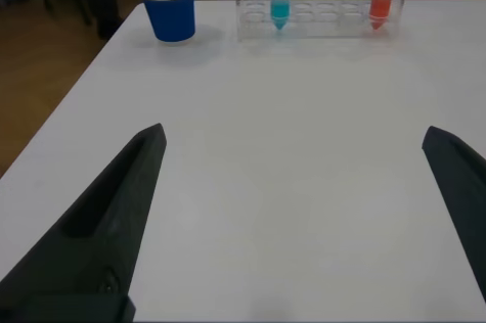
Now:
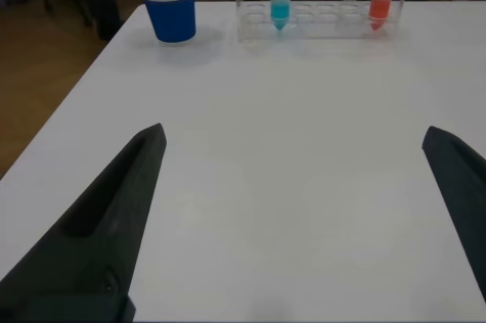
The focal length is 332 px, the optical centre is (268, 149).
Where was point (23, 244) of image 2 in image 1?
[21, 245]
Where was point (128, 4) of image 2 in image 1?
[127, 3]
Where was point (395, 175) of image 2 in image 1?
[395, 175]
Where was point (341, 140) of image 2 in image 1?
[341, 140]
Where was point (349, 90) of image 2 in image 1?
[349, 89]
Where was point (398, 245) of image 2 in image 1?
[398, 246]
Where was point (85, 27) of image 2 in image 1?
[85, 25]
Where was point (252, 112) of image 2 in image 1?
[251, 112]
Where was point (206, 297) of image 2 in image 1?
[205, 299]
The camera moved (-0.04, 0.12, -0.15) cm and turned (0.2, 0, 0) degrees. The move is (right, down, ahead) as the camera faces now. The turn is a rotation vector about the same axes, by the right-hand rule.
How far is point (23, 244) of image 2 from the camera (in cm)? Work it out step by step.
Same point in image 1: (21, 245)
Lens distortion: small
Without the rotation = (21, 245) rotated by (-0.2, 0, 0) degrees = (21, 246)
Parallax in x = 21 - 23 = -2 px, too small to triangulate
Estimated depth: about 25.4 cm
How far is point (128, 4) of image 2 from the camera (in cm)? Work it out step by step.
Same point in image 1: (127, 3)
Lens distortion: small
Without the rotation = (127, 3) rotated by (-0.2, 0, 0) degrees = (127, 4)
Parallax in x = 127 - 128 = -1 px, too small to triangulate
Estimated depth: about 259.4 cm
